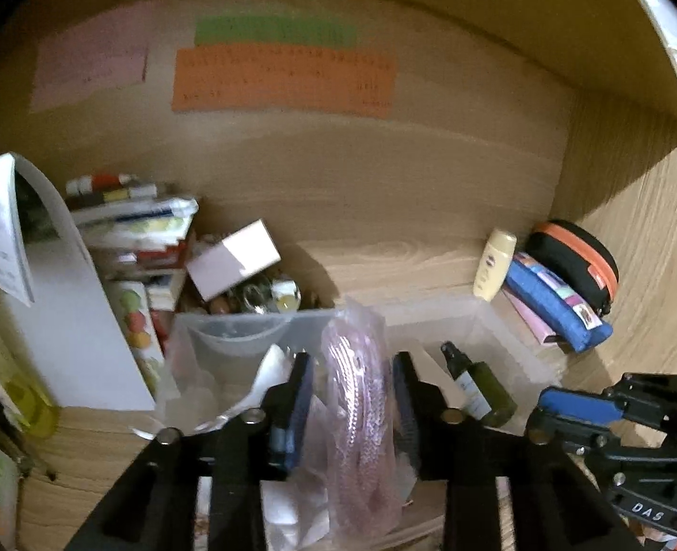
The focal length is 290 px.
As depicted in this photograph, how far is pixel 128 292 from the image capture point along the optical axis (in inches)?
6.29

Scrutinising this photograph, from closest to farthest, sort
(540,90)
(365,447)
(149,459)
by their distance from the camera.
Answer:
1. (149,459)
2. (365,447)
3. (540,90)

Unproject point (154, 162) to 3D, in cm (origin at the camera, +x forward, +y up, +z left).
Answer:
(21.4, 10.3, 16.8)

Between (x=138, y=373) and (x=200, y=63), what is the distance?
0.255 meters

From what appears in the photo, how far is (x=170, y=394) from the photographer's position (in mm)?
133

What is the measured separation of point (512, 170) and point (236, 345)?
387 millimetres

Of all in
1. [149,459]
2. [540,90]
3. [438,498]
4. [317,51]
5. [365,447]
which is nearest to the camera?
[149,459]

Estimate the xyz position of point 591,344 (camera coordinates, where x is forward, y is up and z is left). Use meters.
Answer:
(0.239, -0.077, -0.294)

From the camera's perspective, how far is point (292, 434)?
75 mm

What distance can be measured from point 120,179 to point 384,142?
9.98 inches

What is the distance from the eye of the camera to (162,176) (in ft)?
0.732

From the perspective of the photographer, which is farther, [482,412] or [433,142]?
[433,142]

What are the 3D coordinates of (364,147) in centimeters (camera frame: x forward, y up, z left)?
(26.9, 12.6, -2.4)

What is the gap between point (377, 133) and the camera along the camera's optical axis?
0.264 m

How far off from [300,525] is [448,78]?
388 mm

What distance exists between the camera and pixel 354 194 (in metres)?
0.293

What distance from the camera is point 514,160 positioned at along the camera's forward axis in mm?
320

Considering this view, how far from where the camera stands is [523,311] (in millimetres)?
339

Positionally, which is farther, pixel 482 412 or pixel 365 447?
pixel 482 412

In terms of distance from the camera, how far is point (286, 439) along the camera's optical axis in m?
0.072

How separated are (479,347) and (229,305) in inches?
8.95

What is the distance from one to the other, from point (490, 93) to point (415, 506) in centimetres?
41.0

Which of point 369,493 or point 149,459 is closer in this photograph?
point 149,459
